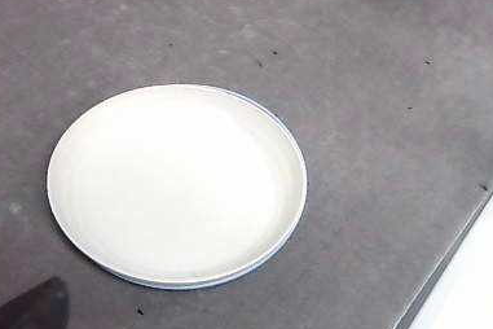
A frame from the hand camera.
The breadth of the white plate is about 8.3 in.
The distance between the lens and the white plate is 19.8 in.
